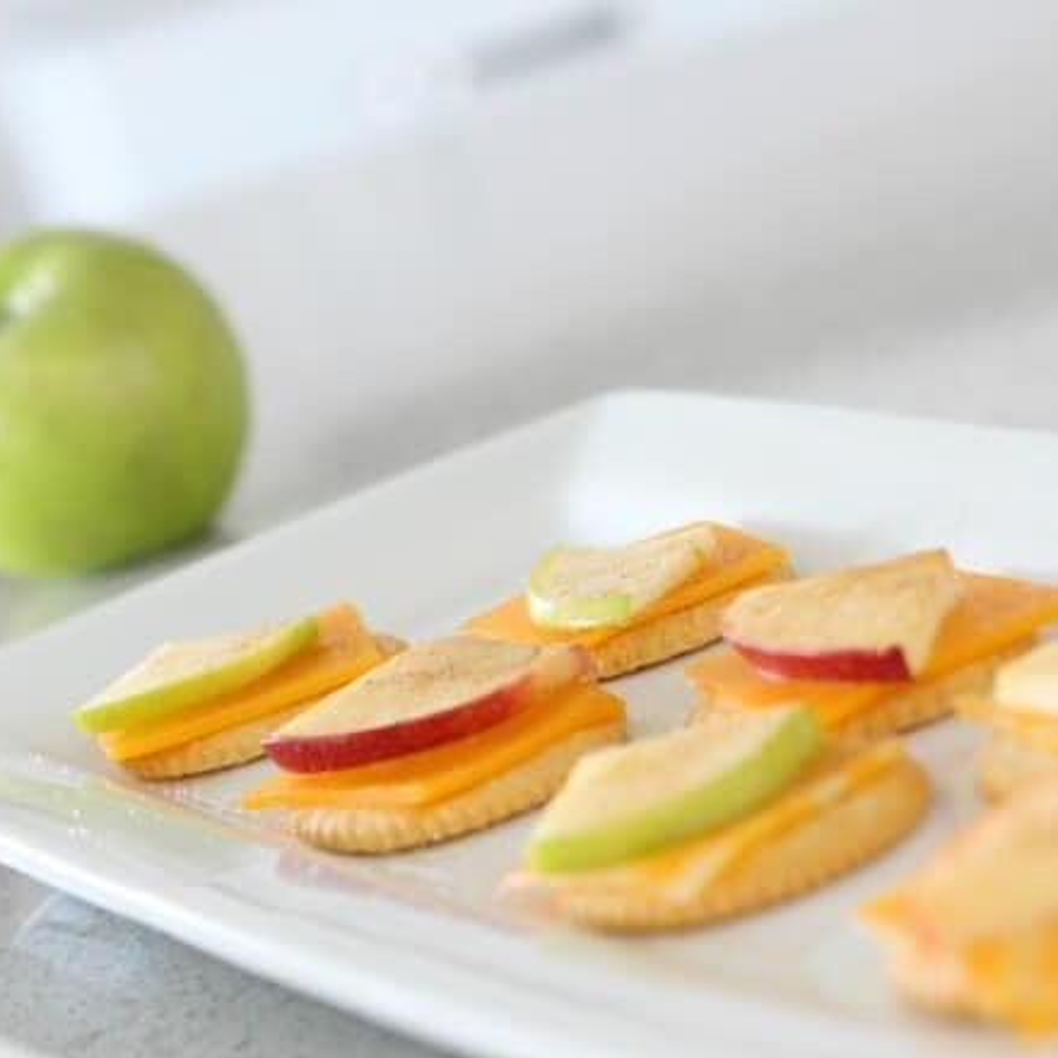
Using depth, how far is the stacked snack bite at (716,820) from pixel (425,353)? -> 36.8 cm
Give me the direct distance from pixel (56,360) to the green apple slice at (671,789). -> 24.9 cm
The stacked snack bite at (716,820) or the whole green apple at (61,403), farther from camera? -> the whole green apple
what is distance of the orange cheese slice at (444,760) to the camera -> 51.1 cm
